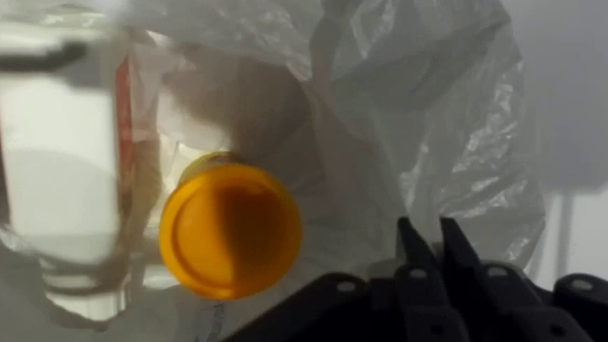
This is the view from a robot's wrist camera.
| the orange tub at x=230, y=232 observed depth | 18 cm. |
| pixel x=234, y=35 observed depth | 20 cm. |
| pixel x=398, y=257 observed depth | 15 cm. |
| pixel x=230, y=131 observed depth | 22 cm. |
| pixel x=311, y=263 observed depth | 23 cm. |
